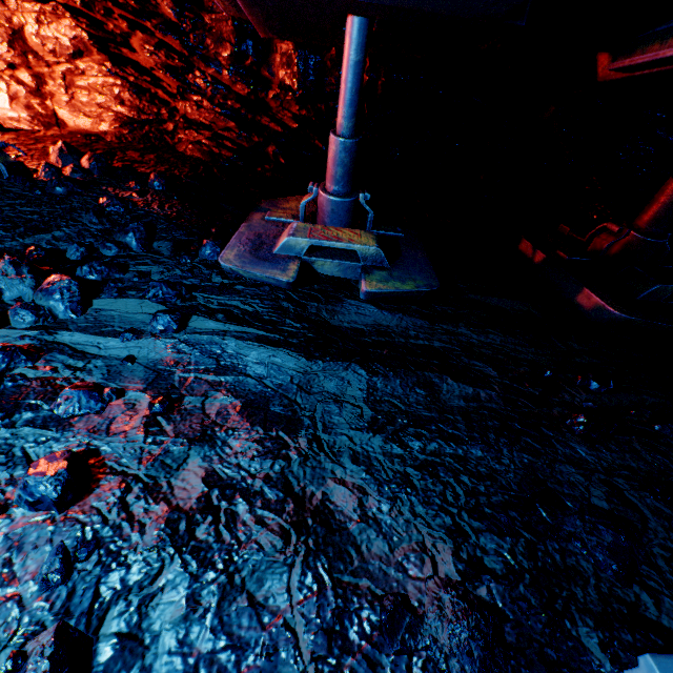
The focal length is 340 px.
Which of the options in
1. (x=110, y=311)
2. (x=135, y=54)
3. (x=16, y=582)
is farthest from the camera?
(x=135, y=54)

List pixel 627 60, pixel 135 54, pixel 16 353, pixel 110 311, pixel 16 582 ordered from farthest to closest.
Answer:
pixel 135 54 > pixel 627 60 > pixel 110 311 > pixel 16 353 > pixel 16 582

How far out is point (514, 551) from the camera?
1.30 meters

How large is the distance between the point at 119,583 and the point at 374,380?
1.36 meters

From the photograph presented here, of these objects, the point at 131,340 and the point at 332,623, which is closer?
the point at 332,623

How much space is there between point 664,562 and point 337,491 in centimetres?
135

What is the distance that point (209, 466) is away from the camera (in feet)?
4.66

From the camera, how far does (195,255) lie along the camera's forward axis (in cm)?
271

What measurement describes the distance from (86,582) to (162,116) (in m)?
5.43

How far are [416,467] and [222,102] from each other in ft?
16.5

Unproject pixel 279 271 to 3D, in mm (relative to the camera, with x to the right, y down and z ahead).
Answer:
(-419, -473, 2463)

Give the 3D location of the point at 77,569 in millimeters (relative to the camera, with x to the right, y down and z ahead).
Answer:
(-844, 758, 1096)

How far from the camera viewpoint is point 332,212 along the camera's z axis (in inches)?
121

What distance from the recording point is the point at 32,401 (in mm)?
1559

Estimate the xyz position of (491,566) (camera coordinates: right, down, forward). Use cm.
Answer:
(57, 85, 125)

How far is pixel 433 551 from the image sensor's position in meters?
1.27

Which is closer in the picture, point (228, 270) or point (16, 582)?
point (16, 582)

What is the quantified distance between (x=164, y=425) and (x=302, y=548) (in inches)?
32.5

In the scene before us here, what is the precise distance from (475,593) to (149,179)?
164 inches

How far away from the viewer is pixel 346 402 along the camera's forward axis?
1798 millimetres

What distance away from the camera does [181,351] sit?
1.92 meters

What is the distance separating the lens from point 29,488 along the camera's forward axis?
3.92 ft
